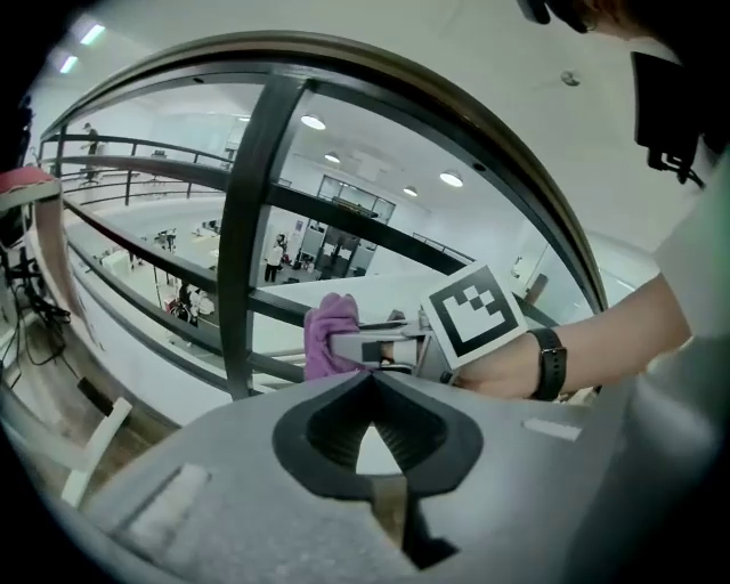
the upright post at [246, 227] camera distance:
21 cm
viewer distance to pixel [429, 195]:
647 cm
